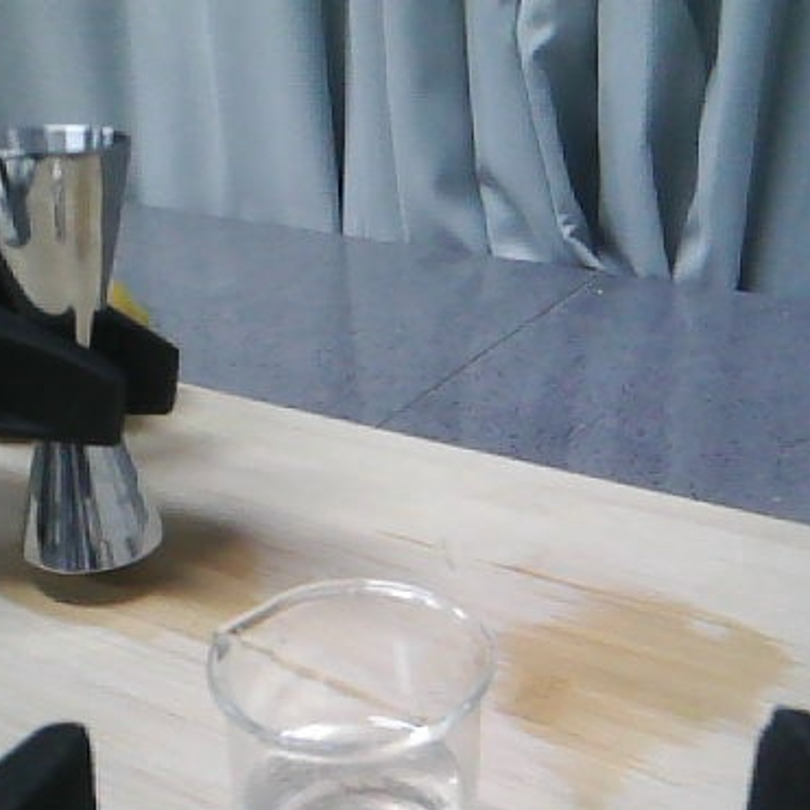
1. Assuming the fingertips can cover 0.4 m in a straight line, is the jigger at 42,186 close enough for them to reach?
[A] Yes [B] No
[A] Yes
2. If the jigger at 42,186 stays put, which way does the brown stain at 625,675 go to reach it, right or left?
[A] right [B] left
[B] left
3. Compared with the brown stain at 625,675, is the jigger at 42,186 down or up in the picture?
[A] down [B] up
[B] up
